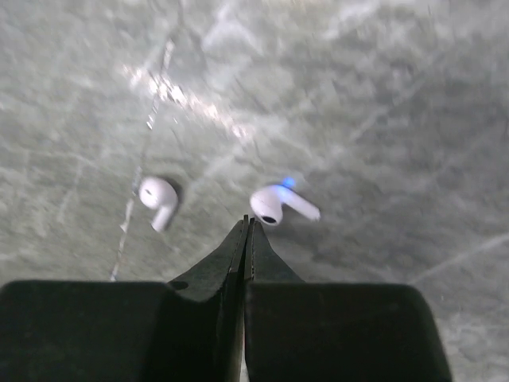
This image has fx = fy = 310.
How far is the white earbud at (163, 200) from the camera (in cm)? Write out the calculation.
Physical size ≈ 1.5 cm
Edges: (148, 207), (177, 194)
Apparent size = sqrt((177 - 148)^2 + (207 - 194)^2) = 32 px
Distance = focal length * physical size / apparent size = 310 * 1.5 / 32 = 14.5 cm
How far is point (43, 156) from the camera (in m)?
0.17
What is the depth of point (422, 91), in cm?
11.6
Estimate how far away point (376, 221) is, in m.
0.14
